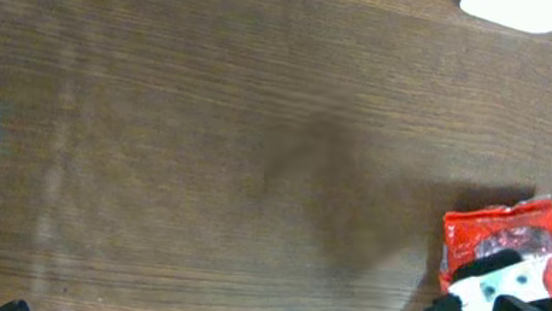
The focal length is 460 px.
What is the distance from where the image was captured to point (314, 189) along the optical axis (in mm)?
396

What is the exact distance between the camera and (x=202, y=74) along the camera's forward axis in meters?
0.38

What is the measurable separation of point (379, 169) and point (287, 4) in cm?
16.1

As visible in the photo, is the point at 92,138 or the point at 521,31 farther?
the point at 521,31

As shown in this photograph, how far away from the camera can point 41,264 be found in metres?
0.37

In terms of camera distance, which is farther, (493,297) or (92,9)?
(92,9)

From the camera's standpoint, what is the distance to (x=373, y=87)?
15.74 inches

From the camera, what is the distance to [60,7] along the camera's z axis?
1.208 feet

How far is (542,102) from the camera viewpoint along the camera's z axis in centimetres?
41.8

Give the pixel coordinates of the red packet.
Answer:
(498, 246)

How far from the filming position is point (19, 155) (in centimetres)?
36.7

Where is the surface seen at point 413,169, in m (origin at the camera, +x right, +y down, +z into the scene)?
(0.120, 0.013, 0.406)

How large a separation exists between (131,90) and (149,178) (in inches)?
2.91

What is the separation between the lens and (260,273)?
39.2cm

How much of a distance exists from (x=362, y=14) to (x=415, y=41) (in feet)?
0.17

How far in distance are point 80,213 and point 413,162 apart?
0.29m

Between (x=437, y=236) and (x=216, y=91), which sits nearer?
(x=216, y=91)

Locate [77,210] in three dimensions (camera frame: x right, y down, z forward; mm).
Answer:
(-163, 45, 373)
